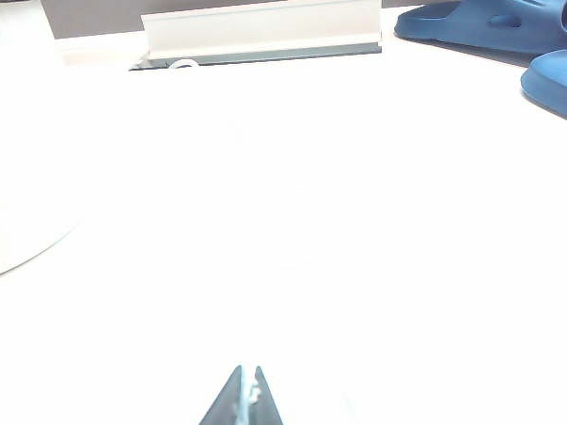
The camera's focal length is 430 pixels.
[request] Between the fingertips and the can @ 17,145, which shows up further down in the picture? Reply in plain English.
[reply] In the picture, the fingertips appear further down.
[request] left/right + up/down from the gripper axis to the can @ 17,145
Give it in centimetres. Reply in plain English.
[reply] In the end effector's frame, pointing the fingers straight at the can @ 17,145 calls for a shift of 17.1 cm left and 3.0 cm down.
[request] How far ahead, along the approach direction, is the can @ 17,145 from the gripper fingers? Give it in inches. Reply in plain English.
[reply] Ignoring sideways offset, the can @ 17,145 is ahead of the fingertips along the gripper's axis by 7.7 in.
